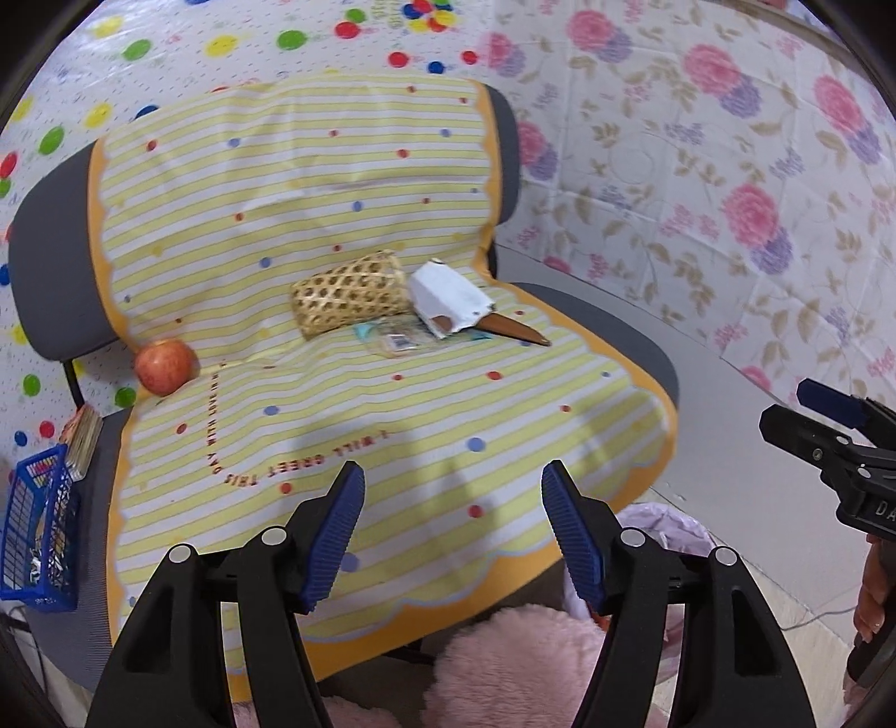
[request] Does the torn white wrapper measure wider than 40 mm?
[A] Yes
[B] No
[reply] A
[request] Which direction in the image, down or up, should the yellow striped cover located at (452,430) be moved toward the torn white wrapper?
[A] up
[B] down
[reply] A
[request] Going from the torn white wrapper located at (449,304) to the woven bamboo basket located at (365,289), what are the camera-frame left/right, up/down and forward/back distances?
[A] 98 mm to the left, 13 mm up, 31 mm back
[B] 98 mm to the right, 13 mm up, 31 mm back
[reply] A
